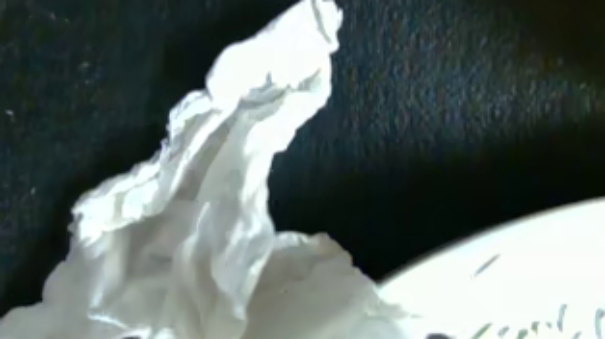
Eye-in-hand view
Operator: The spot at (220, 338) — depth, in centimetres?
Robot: 11.0 centimetres
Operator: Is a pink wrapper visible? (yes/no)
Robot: no
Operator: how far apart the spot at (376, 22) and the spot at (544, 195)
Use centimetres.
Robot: 4.7 centimetres
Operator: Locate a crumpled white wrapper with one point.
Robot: (220, 243)
